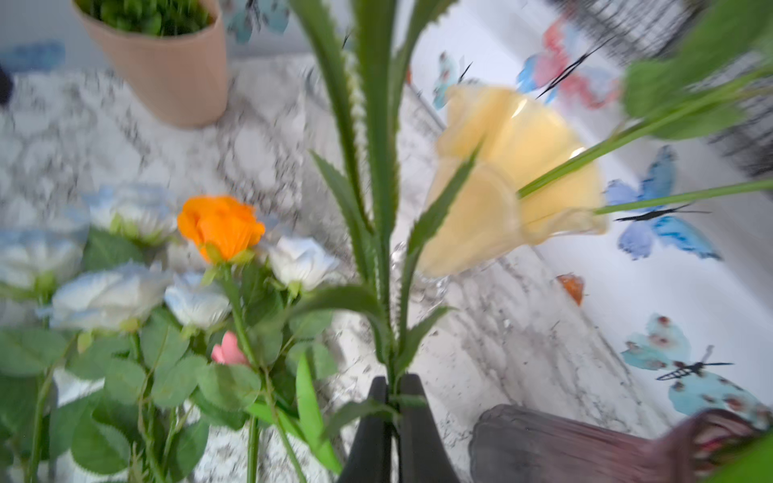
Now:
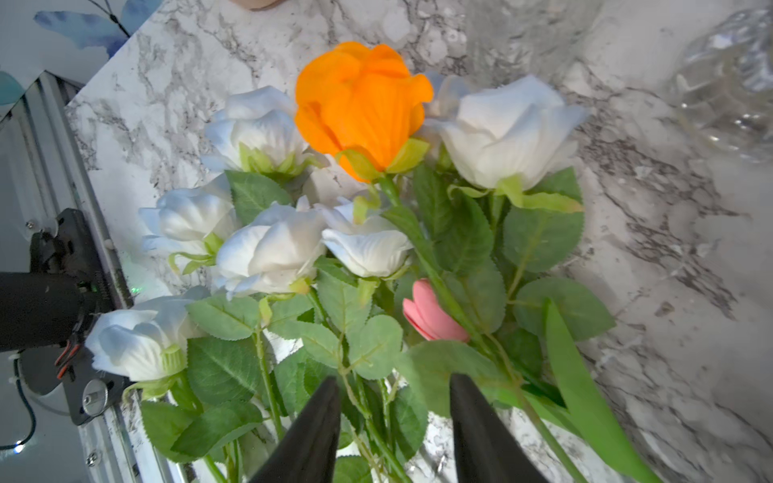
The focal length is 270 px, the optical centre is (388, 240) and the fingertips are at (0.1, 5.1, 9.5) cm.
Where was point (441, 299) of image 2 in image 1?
[241, 345]
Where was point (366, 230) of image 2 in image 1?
[201, 292]
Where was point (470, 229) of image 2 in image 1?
[272, 306]
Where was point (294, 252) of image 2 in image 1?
[136, 299]
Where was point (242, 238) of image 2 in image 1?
[93, 280]
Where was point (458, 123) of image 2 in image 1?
[276, 248]
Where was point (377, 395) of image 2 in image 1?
[164, 429]
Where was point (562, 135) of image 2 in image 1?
[324, 268]
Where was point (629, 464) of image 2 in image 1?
[331, 463]
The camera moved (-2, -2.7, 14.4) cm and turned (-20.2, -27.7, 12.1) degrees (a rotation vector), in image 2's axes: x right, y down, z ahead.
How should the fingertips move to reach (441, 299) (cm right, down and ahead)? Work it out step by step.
In image 1: (241, 345)
Lens distortion: small, but non-square pixels can throw off triangulation
Depth by eye ≈ 14.1 cm
Right of the camera ≈ 2.8 cm
Down from the camera ≈ 2.9 cm
Offset = (right, down, depth) − fingertips = (2.8, 2.9, 14.1) − (0.1, 5.1, 9.5) = (2.7, -2.2, 4.6) cm
Would closing now pinch that exact spot? no
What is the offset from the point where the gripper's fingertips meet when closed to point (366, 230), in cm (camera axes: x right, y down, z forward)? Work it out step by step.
In image 1: (201, 292)
Lens distortion: small, but non-square pixels can throw off triangulation
Depth by eye ≈ 15.2 cm
Right of the camera = (x − centre x) × depth / focal length = (366 − 388) × 15.2 / 270 = -1.2 cm
Down from the camera = (y − centre y) × depth / focal length = (230 − 240) × 15.2 / 270 = -0.6 cm
Offset = (right, down, depth) − fingertips = (-1.2, -0.6, 15.2) − (0.1, 5.1, 9.5) = (-1.3, -5.7, 5.7) cm
Would closing now pinch that exact spot? no
